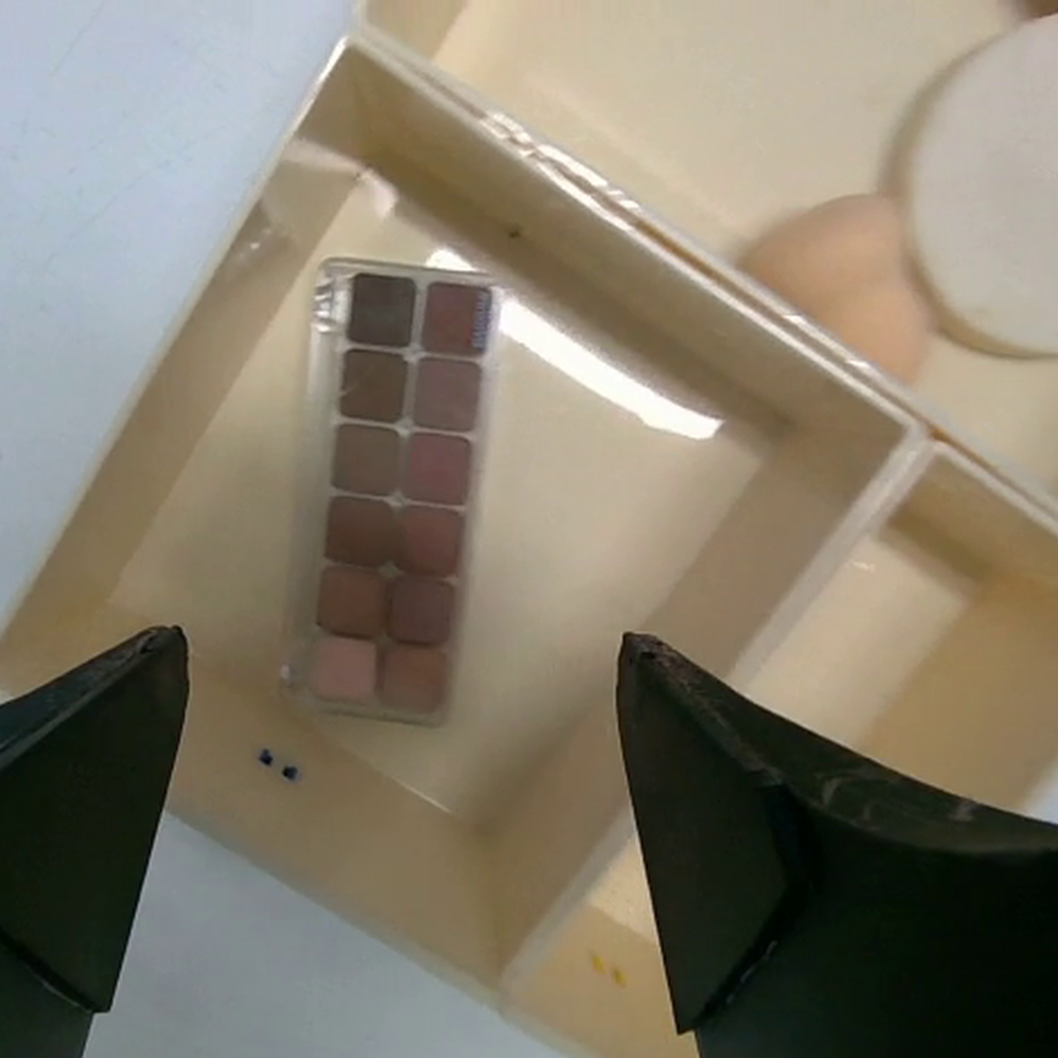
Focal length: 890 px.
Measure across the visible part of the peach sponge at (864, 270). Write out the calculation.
Actual size ~ 4.6 cm
Opposite edges: (792, 217), (933, 321)
Apparent size = sqrt((933 - 792)**2 + (321 - 217)**2) = 175 px
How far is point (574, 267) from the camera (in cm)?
24.5
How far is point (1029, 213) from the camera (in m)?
0.23
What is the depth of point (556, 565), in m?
0.26
